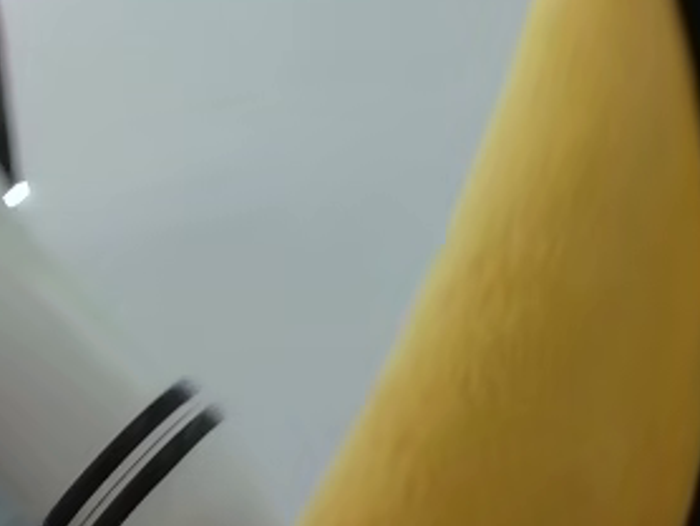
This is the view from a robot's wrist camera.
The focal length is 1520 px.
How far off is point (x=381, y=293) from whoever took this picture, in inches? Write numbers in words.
Thirty-four inches
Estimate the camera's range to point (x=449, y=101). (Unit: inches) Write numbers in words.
Thirty-four inches
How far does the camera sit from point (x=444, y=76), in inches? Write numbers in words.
Thirty-five inches
